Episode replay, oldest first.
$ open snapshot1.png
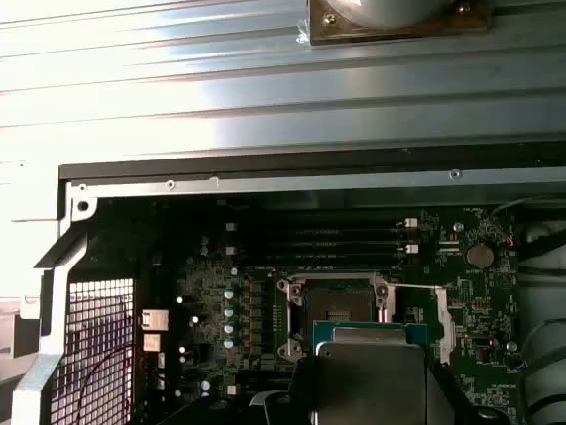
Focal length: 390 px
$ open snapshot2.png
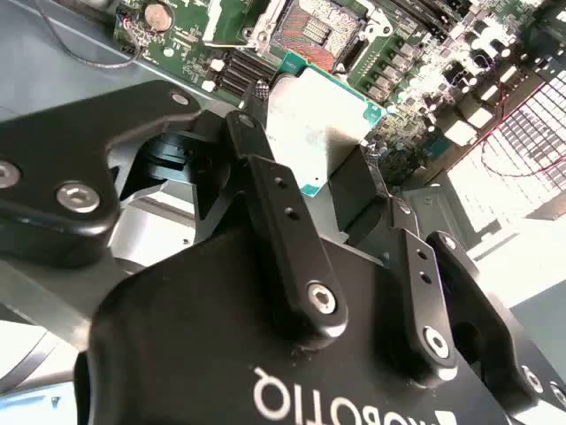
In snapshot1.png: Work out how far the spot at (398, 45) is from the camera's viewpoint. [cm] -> 35.9
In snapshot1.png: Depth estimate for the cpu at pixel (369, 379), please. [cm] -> 14.7
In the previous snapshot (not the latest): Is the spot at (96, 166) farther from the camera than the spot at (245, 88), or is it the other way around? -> spot at (245, 88)
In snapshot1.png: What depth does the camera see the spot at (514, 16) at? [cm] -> 34.2
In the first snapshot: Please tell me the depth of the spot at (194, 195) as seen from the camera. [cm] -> 20.1
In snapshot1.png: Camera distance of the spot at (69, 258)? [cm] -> 22.3
